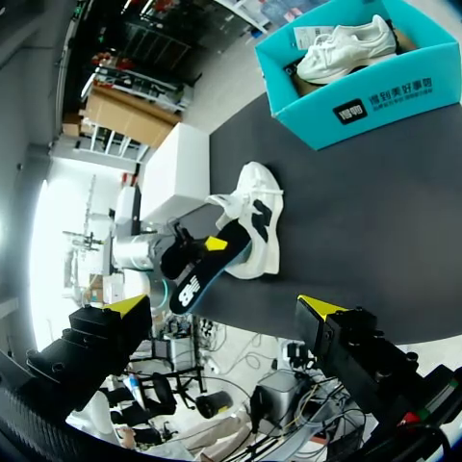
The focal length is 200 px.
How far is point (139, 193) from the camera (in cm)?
179.4
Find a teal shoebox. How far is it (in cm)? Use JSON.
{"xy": [354, 98], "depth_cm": 23.1}
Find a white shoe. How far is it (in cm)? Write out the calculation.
Location: (256, 201)
Opposite edges: (239, 177), (266, 273)
Size in pixels = sqrt((266 - 239)**2 + (273 - 177)**2) = 100 px
Physical size ~ 24.2 cm
Distance = focal length * physical size / size in pixels = 200 * 24.2 / 100 = 48.4 cm
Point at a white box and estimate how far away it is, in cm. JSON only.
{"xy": [177, 173], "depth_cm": 63.9}
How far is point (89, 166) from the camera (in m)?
4.161
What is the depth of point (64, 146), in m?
3.633
